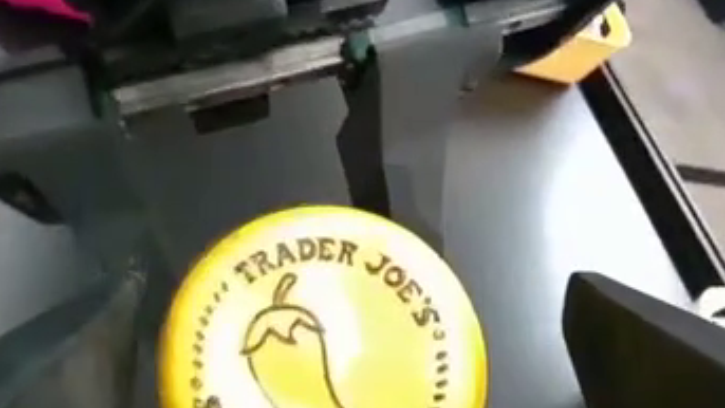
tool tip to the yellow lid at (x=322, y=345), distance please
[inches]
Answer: About 0.8 inches.
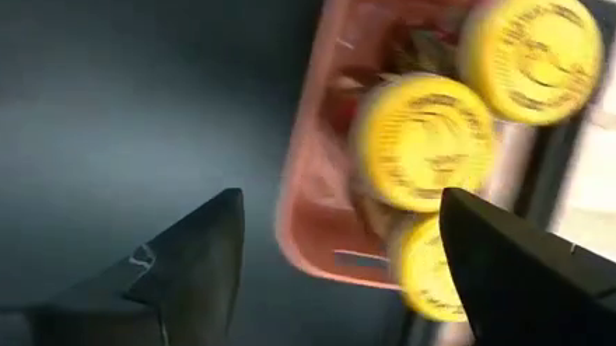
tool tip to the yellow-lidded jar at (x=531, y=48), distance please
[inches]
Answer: About 4.0 inches.
